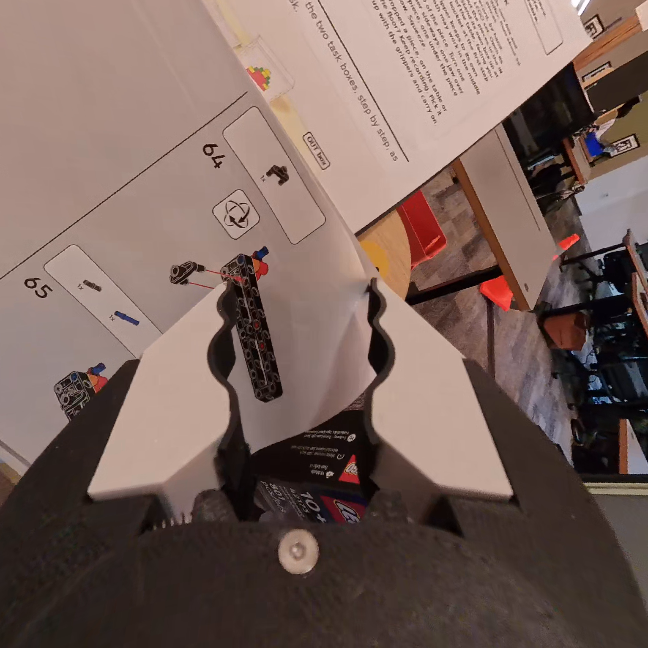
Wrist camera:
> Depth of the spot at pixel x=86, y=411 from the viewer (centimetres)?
7.2 centimetres from the camera.
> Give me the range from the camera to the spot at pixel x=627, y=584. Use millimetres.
54 millimetres or so.
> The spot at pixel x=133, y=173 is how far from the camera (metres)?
Estimated at 0.124 metres.
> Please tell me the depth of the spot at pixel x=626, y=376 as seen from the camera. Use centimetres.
About 335.8 centimetres from the camera.
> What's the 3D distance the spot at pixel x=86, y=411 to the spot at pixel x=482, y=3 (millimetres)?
roughly 243 millimetres
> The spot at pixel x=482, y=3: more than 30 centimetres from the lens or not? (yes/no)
No
